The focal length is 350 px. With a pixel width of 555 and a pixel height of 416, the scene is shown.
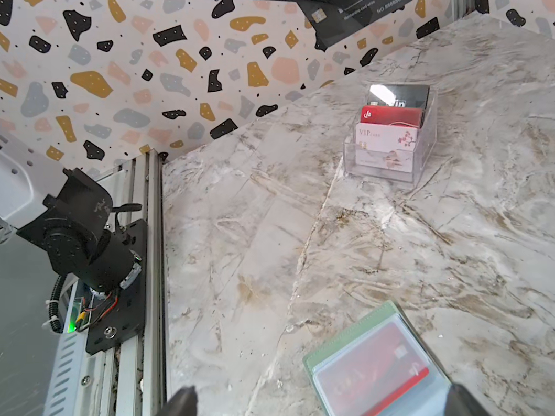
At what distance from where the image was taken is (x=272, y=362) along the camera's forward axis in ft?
1.18

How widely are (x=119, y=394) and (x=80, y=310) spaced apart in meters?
0.15

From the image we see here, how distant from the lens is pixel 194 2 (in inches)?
25.11

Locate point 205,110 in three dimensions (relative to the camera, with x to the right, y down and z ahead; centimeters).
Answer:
(-14.1, -18.8, 74.2)

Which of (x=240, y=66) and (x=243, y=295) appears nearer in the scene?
(x=243, y=295)

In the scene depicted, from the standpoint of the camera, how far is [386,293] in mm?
357

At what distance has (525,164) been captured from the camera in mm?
392

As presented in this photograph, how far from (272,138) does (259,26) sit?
8.47 inches

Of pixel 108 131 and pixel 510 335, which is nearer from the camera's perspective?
pixel 510 335

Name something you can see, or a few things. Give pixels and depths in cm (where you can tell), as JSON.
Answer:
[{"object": "red card", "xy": [374, 377], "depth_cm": 29.8}, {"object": "clear box", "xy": [385, 165]}]

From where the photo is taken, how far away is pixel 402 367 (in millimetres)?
293

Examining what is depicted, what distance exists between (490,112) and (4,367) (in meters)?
0.72

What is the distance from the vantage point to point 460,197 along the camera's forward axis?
0.40 meters

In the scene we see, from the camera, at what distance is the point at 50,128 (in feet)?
2.31

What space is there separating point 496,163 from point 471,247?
0.13 metres

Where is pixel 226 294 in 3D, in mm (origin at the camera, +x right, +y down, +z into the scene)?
(-58, 97, 437)

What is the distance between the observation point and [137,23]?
0.64m

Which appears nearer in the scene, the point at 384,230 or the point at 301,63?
the point at 384,230
